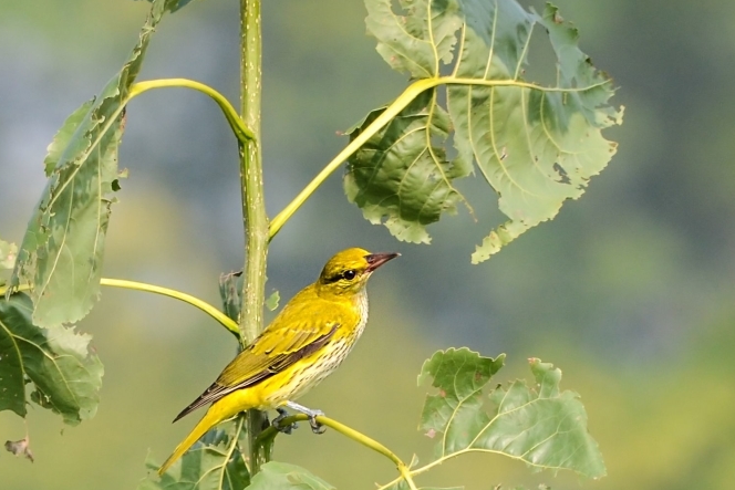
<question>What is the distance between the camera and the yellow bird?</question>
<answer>approximately 122.0 cm</answer>
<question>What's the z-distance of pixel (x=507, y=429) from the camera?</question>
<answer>approximately 100.2 cm</answer>
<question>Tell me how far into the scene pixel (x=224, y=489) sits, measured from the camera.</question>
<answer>approximately 107.8 cm</answer>
